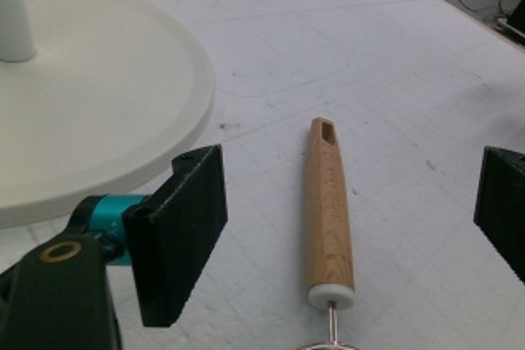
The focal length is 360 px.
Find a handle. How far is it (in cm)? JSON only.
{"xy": [331, 260], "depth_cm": 15.5}
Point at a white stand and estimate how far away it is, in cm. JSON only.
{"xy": [85, 114], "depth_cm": 17.9}
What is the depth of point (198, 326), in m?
0.139
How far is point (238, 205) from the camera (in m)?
0.184
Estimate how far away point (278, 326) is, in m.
0.148
